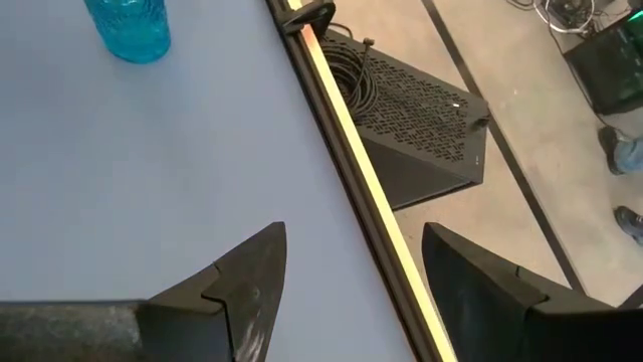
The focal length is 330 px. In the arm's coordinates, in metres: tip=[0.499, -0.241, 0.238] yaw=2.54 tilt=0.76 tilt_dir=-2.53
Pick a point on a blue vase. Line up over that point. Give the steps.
Blue vase: pixel (131, 20)
Where the gripper would land: (261, 277)
Gap right in the image ≈ -0.136 m
Gap up in the image ≈ 0.205 m
Image right, in the arm's axes = (cos(yaw), sin(yaw)) = (cos(2.54), sin(2.54)) = (-0.824, 0.566)
Image up, in the arm's axes = (-sin(yaw), cos(yaw)) = (-0.566, -0.824)
Move = gap right × image right + gap up × image up = -0.136 × (-0.824, 0.566) + 0.205 × (-0.566, -0.824) = (-0.004, -0.246) m
Goal = tip + move = (0.499, -0.241) + (-0.004, -0.246) = (0.495, -0.487) m
Length of the move = √((-0.004)² + (-0.246)²) = 0.246 m
Lined up before moving (within 0.02 m)? 0.246 ≥ 0.02, so no
